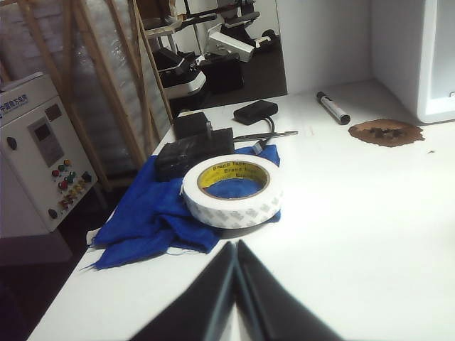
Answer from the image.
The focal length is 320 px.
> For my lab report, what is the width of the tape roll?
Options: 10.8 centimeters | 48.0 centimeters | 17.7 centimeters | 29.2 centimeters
10.8 centimeters
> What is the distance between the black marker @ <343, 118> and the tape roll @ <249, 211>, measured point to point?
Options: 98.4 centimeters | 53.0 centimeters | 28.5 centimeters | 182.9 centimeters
28.5 centimeters
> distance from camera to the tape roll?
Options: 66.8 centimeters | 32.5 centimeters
32.5 centimeters
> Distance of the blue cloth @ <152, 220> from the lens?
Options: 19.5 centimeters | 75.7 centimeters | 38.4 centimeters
38.4 centimeters
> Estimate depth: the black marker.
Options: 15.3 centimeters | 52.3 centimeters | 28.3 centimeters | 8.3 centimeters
52.3 centimeters
